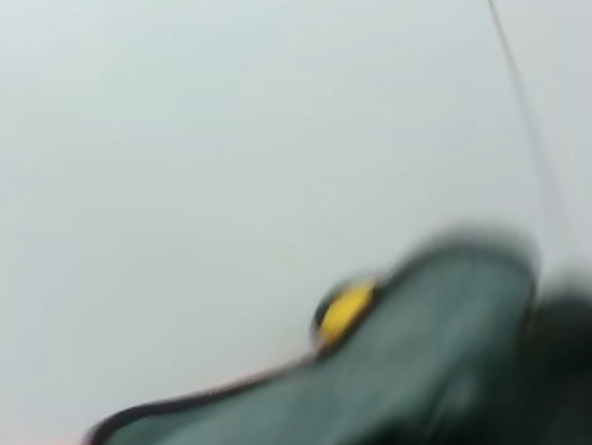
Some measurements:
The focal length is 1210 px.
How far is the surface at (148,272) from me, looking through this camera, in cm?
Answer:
Looks like 50.0 cm.
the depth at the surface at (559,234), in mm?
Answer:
Estimated at 592 mm.
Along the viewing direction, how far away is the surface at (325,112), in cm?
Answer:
That's 55.6 cm.
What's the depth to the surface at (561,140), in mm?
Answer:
Estimated at 607 mm.
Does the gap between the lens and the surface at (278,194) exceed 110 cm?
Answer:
no
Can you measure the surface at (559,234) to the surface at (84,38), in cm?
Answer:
Estimated: 24.0 cm.
